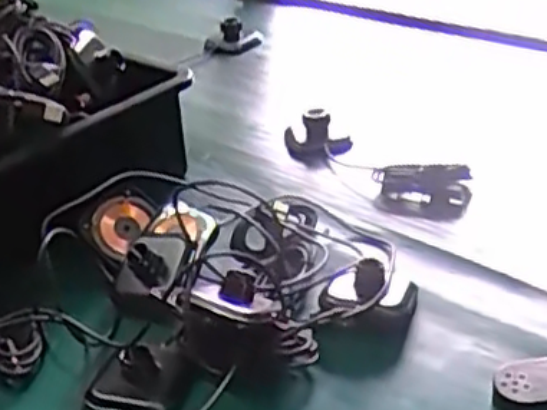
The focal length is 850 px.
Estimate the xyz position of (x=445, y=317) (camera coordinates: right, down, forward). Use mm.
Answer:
(113, 74, 556)

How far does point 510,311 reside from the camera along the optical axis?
55.0 centimetres

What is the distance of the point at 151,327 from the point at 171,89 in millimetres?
215

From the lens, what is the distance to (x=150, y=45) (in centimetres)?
121.8

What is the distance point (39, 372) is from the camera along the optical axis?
55.5cm

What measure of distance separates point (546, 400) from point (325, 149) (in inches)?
14.57

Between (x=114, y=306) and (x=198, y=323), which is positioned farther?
(x=114, y=306)

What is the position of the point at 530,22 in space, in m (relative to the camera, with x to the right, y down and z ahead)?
(0.304, -0.217, 1.001)

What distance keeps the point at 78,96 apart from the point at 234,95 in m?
0.271

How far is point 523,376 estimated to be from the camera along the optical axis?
0.473 meters

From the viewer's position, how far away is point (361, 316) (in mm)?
533

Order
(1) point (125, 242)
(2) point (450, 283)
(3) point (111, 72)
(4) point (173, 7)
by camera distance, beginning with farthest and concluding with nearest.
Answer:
(4) point (173, 7)
(3) point (111, 72)
(1) point (125, 242)
(2) point (450, 283)

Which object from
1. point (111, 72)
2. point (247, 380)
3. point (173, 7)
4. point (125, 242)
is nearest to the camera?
point (247, 380)

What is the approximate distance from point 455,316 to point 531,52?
48.3 centimetres

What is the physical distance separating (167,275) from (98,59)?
0.757 feet

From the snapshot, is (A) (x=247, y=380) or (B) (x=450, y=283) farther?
(B) (x=450, y=283)

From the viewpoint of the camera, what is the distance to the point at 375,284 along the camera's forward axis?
0.550 metres

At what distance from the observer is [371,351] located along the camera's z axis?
0.531 m

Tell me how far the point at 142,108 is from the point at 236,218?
0.128 m

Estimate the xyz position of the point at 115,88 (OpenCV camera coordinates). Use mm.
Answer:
(-129, -96, 707)

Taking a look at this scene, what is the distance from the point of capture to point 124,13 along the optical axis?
1.316 meters

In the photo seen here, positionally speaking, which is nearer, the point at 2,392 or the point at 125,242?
the point at 2,392

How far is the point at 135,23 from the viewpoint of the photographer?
127.8cm
